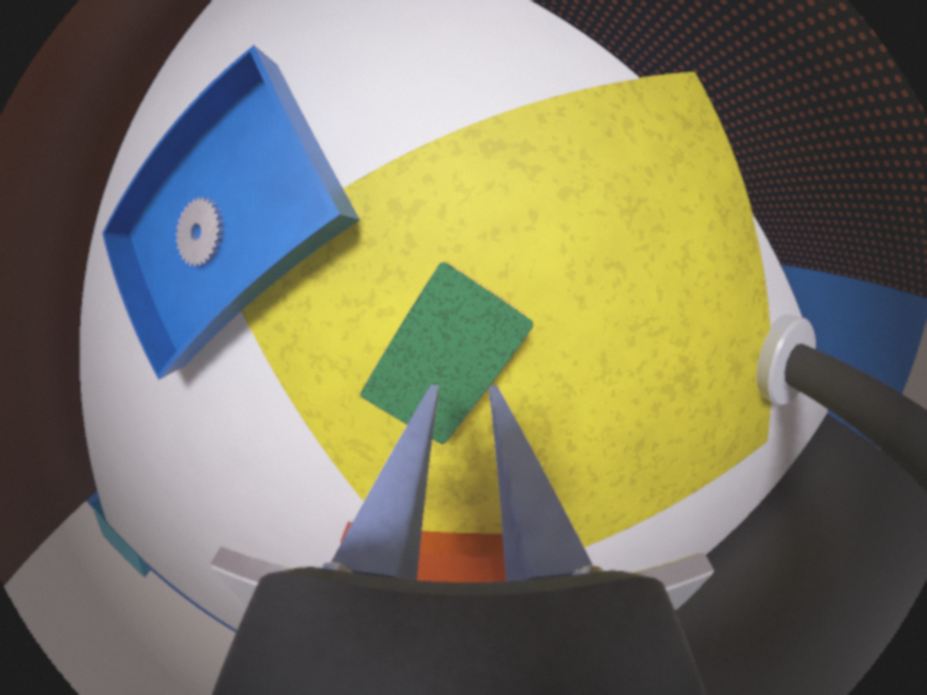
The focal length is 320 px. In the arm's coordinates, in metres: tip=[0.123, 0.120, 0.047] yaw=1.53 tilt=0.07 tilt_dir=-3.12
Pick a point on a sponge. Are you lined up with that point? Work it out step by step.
Sponge: at (446, 349)
Where the gripper would land: (464, 349)
Error right in the picture ≈ -0.010 m
Error up in the picture ≈ 0.000 m
Picture right, in the arm's axes = (cos(yaw), sin(yaw)) = (cos(1.53), sin(1.53)) = (0.041, 0.999)
Picture up, in the arm's axes = (-sin(yaw), cos(yaw)) = (-0.999, 0.041)
Move = error right × picture right + error up × picture up = -0.010 × (0.041, 0.999) + 0.000 × (-0.999, 0.041) = (0.000, -0.010) m
Target = tip + move = (0.123, 0.120) + (0.000, -0.010) = (0.123, 0.110) m
Length of the move = √(0.000² + (-0.010)²) = 0.010 m
Lined up (within 0.02 m)? 0.010 < 0.02, so yes
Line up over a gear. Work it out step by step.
Gear: at (209, 236)
Where the gripper would land: (464, 349)
Error right in the picture ≈ -0.191 m
Error up in the picture ≈ 0.077 m
Picture right, in the arm's axes = (cos(yaw), sin(yaw)) = (cos(1.53), sin(1.53)) = (0.041, 0.999)
Picture up, in the arm's axes = (-sin(yaw), cos(yaw)) = (-0.999, 0.041)
Move = error right × picture right + error up × picture up = -0.191 × (0.041, 0.999) + 0.077 × (-0.999, 0.041) = (-0.085, -0.188) m
Target = tip + move = (0.123, 0.120) + (-0.085, -0.188) = (0.038, -0.068) m
Length of the move = √((-0.085)² + (-0.188)²) = 0.206 m
Lined up already (within 0.02 m)? 0.206 ≥ 0.02, so no
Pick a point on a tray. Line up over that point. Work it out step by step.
Tray: at (251, 196)
Where the gripper would land: (464, 349)
Error right in the picture ≈ -0.154 m
Error up in the picture ≈ 0.103 m
Picture right, in the arm's axes = (cos(yaw), sin(yaw)) = (cos(1.53), sin(1.53)) = (0.041, 0.999)
Picture up, in the arm's axes = (-sin(yaw), cos(yaw)) = (-0.999, 0.041)
Move = error right × picture right + error up × picture up = -0.154 × (0.041, 0.999) + 0.103 × (-0.999, 0.041) = (-0.109, -0.150) m
Target = tip + move = (0.123, 0.120) + (-0.109, -0.150) = (0.014, -0.030) m
Length of the move = √((-0.109)² + (-0.150)²) = 0.185 m
Lined up already (within 0.02 m)? 0.185 ≥ 0.02, so no
